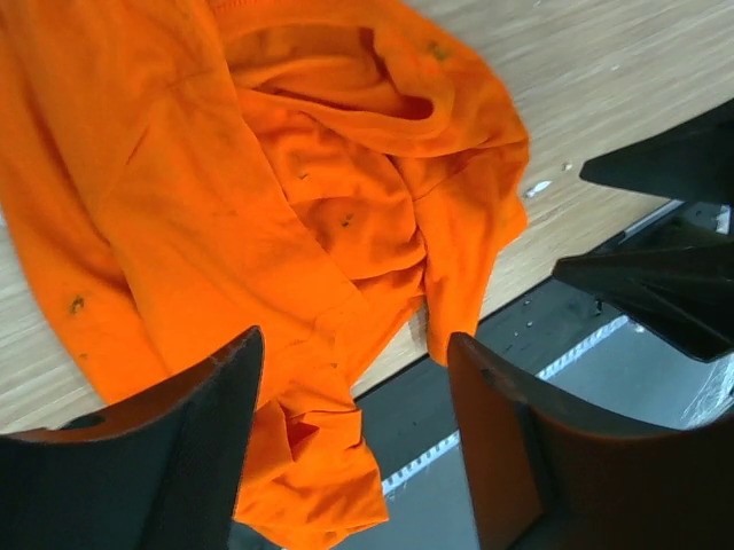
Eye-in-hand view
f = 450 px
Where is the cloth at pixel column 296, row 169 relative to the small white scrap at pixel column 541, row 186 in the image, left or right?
Left
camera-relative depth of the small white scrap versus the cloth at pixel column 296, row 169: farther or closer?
Farther
